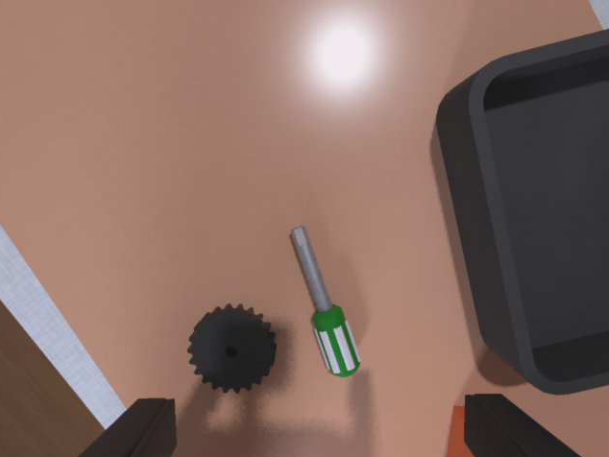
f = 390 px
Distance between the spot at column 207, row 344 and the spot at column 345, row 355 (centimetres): 8.0
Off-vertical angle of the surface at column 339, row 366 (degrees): 82
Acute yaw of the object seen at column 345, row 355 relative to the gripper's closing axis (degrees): 72
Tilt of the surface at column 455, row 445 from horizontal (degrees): 90
